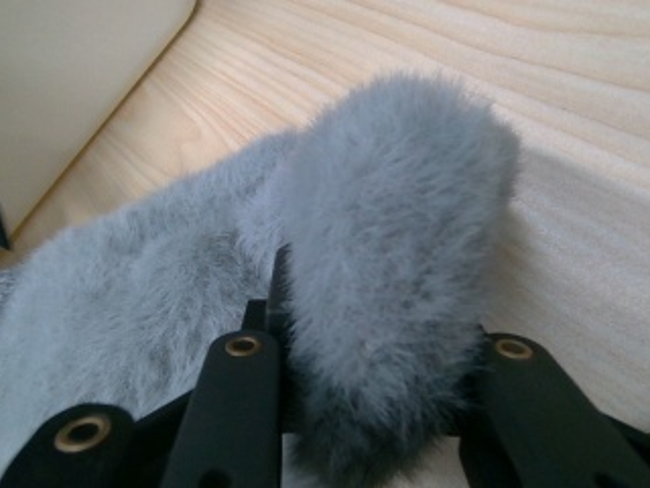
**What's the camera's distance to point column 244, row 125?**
About 217 millimeters.

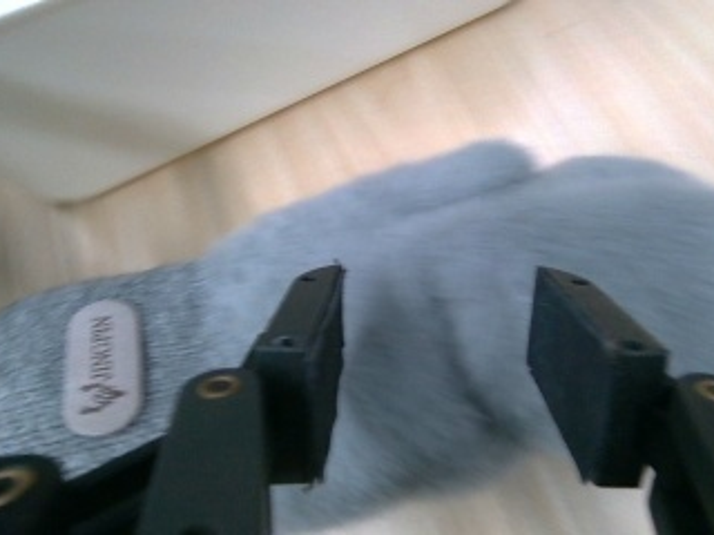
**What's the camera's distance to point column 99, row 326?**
About 134 millimeters.

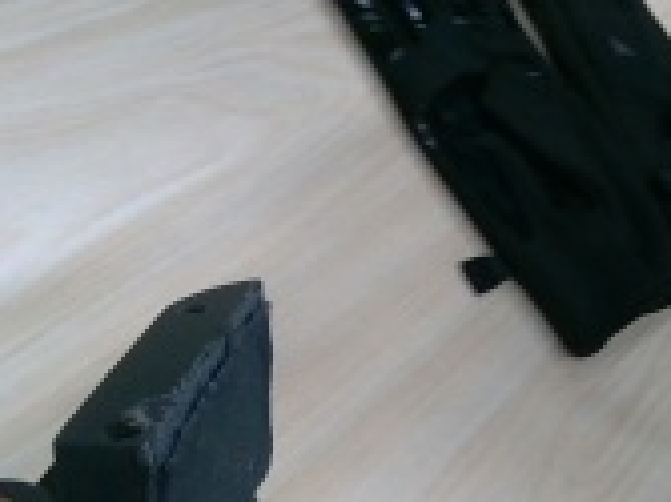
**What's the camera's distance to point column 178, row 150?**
About 289 millimeters.

